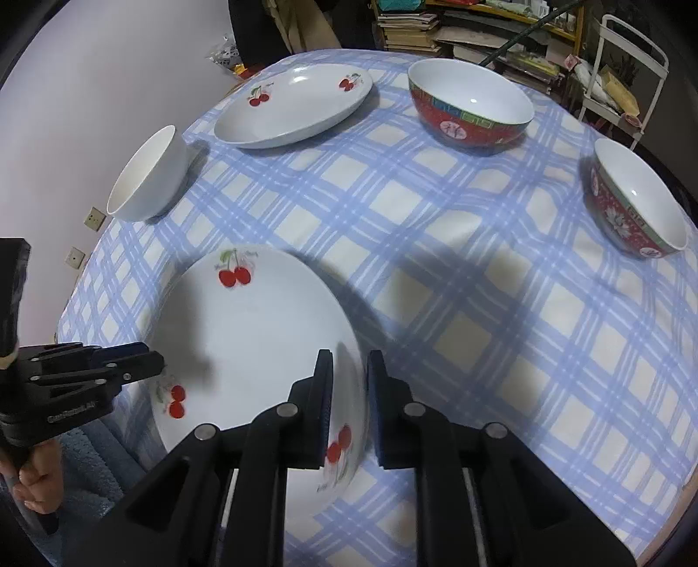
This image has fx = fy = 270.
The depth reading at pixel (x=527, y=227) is 15.4 centimeters.
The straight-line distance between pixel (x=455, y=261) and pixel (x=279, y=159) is 18.8 centimeters.
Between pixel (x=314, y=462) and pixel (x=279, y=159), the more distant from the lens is pixel (x=279, y=159).
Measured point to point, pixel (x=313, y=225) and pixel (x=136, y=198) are 20.9 centimeters apart.
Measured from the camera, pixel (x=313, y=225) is 19.7 centimeters away.
